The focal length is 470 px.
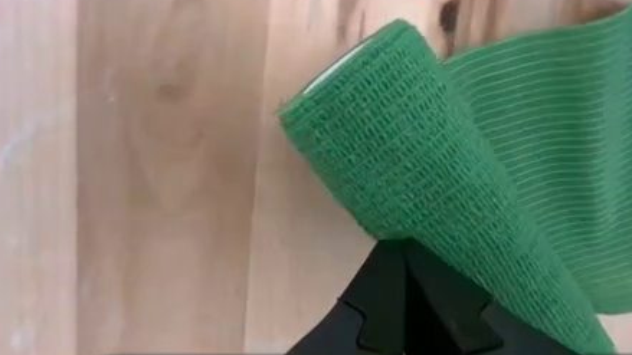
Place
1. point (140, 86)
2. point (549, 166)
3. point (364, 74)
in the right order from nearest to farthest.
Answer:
1. point (364, 74)
2. point (140, 86)
3. point (549, 166)

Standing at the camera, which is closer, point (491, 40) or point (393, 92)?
point (393, 92)

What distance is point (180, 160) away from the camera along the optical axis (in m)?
0.13

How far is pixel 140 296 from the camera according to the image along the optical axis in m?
0.13

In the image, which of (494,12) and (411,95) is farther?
(494,12)

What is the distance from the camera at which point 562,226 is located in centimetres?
14.6

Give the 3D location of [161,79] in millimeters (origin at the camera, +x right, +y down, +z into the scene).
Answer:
(-39, -25, 122)

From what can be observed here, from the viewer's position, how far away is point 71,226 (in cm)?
12.5

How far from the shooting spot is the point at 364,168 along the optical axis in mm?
104

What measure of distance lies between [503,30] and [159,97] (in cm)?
9.9

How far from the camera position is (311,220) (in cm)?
13.7

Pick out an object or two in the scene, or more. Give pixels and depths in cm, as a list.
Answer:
- roll (428, 161): 10.3 cm

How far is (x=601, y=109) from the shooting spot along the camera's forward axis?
0.455ft

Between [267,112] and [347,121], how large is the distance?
0.112 ft

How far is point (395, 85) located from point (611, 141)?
0.09 meters

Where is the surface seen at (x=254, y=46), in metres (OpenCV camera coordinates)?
(-0.016, -0.034, 0.125)

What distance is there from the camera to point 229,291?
0.446 ft

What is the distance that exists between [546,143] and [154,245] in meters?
0.12
